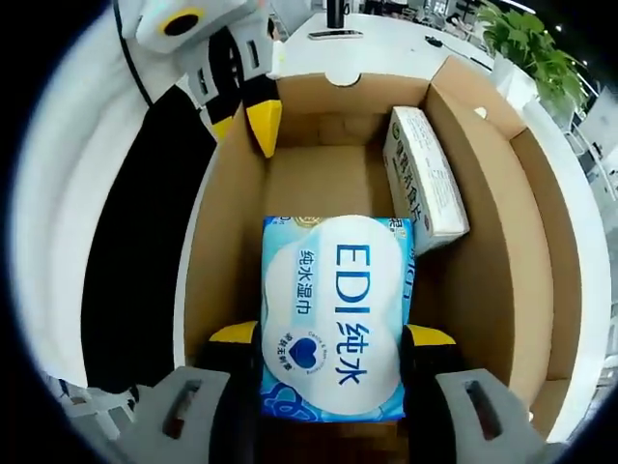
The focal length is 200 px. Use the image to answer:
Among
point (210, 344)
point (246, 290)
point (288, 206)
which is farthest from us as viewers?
point (288, 206)

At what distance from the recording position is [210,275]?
0.094 metres

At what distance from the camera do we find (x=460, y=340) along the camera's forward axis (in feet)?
0.320

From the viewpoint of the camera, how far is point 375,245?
0.106 meters

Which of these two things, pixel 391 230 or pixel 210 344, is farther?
pixel 391 230

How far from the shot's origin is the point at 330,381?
8.2 cm

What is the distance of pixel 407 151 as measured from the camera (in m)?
0.130

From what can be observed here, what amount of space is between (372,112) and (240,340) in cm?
19.7

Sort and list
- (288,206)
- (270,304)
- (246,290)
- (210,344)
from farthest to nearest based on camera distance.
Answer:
(288,206) > (246,290) > (270,304) > (210,344)

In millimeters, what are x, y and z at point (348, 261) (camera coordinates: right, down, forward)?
(12, 13, 104)

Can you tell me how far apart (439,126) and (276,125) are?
0.127 meters

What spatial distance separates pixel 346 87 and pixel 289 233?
12.8 centimetres

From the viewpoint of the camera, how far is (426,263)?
0.151 metres

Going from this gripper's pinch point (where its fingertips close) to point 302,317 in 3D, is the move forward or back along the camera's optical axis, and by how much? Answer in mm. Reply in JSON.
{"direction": "back", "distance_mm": 32}

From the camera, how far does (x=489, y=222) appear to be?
0.084 m

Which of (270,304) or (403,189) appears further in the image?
(403,189)

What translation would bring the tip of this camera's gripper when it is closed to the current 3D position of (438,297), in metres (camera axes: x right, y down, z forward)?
(0.077, -0.009, 0.006)

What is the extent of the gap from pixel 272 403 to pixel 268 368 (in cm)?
2.3

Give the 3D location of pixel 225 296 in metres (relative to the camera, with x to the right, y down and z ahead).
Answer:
(-0.059, 0.035, 0.108)

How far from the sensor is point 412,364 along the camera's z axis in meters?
0.067

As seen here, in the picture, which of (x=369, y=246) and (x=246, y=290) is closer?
(x=369, y=246)

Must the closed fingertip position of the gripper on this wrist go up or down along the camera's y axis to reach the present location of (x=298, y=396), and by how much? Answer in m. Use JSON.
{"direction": "down", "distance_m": 0.026}

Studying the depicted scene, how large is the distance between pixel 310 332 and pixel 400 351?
0.047 m

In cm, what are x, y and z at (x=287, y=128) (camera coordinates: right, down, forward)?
(-3.6, -10.6, 17.7)

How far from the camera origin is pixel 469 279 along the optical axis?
0.325ft

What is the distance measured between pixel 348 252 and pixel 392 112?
140 mm

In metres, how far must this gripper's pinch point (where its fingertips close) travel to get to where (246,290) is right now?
0.070
